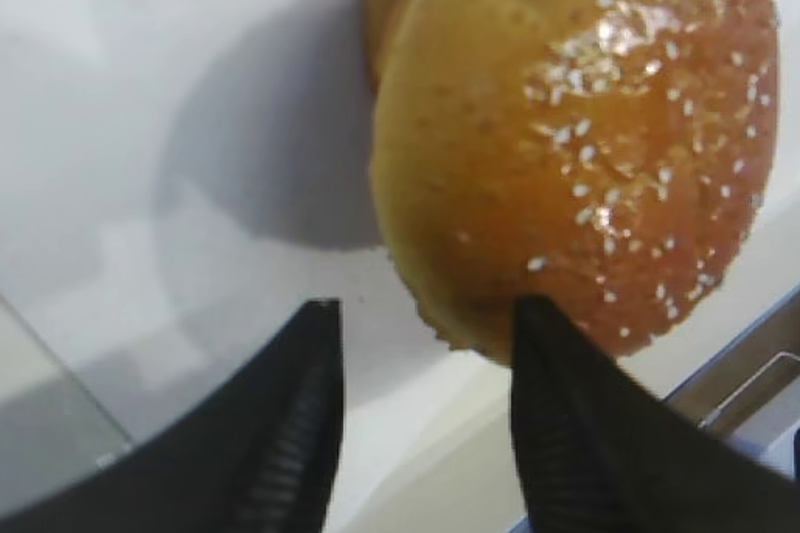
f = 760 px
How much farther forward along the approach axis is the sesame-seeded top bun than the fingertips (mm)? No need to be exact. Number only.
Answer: 7
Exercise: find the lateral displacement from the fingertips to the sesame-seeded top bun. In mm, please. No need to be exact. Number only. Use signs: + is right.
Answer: 24
